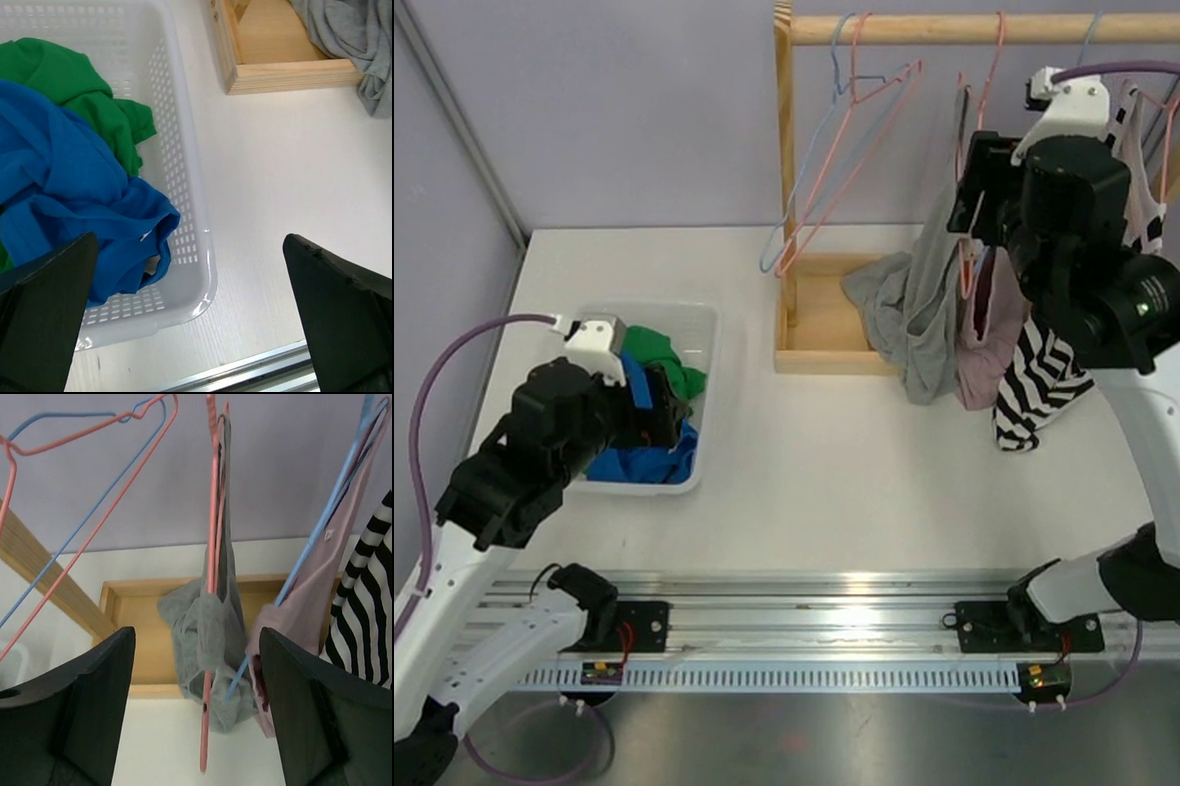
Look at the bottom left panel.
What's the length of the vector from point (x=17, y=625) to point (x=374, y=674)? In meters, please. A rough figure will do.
My estimate is 0.70 meters.

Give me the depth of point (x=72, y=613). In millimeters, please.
Estimated at 486 millimeters.

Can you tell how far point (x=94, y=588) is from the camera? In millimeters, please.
It's about 744 millimeters away.

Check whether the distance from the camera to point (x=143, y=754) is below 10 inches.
No.

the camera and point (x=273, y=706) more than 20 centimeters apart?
No.

